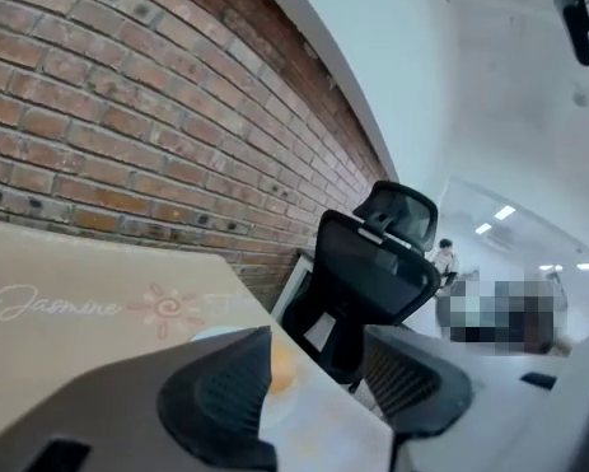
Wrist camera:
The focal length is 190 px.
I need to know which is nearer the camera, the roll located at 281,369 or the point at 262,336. The point at 262,336
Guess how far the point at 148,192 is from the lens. 17.2 inches
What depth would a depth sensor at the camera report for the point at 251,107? 19.9 inches
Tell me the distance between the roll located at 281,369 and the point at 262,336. 8.6 inches
